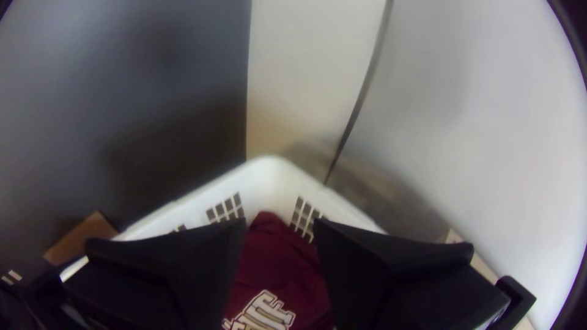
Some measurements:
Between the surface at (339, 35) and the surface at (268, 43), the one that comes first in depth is the surface at (339, 35).
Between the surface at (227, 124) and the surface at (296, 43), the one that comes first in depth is the surface at (296, 43).
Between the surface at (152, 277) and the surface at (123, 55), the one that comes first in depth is the surface at (152, 277).
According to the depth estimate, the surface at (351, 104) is 576 mm from the camera.
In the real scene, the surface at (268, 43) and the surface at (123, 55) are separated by 559 mm, point to point.
